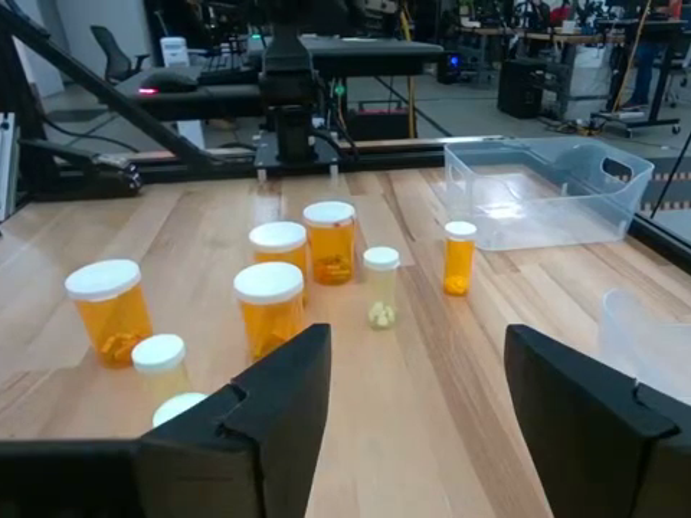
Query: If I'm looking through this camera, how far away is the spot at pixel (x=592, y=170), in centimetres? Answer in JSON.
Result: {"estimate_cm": 56.2}
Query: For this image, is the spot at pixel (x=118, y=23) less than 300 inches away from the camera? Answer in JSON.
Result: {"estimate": true}
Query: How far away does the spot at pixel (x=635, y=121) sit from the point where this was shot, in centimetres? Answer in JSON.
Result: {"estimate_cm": 402.8}
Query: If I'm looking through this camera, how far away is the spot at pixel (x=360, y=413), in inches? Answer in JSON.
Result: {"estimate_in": 11.8}
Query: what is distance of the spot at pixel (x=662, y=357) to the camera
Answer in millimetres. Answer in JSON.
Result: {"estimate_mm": 324}
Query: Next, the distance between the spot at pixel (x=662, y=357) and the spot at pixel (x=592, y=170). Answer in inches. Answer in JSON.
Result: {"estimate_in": 12.2}
